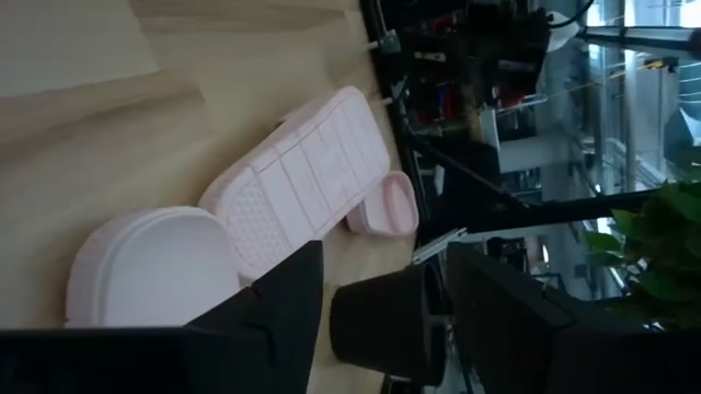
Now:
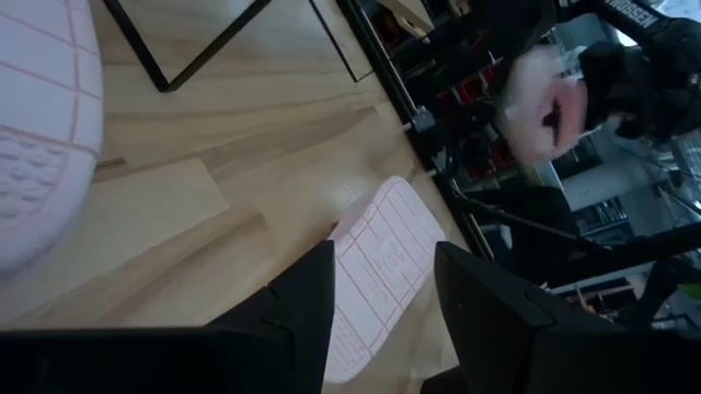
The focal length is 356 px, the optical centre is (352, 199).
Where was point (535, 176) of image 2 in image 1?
[478, 132]
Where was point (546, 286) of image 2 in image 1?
[464, 230]
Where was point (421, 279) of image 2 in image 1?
[359, 196]
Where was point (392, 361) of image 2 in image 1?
hidden
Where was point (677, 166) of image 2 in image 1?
[594, 151]
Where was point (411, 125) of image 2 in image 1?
[377, 44]
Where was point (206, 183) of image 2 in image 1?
[133, 32]
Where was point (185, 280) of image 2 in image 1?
[94, 139]
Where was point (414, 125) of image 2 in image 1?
[381, 45]
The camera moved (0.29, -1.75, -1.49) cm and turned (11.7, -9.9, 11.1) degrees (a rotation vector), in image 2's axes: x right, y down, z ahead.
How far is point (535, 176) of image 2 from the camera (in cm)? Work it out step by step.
Same point in image 1: (478, 132)
Lens distortion: small
Corrected for the turn = (478, 132) rotated by (-11.7, 9.9, -11.1) degrees = (538, 173)
Shift in x = 538 − 535 = 3 px, too small to triangulate
Depth ≈ 203.9 cm
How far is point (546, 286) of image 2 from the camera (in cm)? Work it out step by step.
Same point in image 1: (464, 230)
Lens distortion: small
Corrected for the turn = (464, 230) rotated by (-11.7, 9.9, -11.1) degrees = (553, 279)
Shift in x = 553 − 546 = 7 px, too small to triangulate
Depth ≈ 72.6 cm
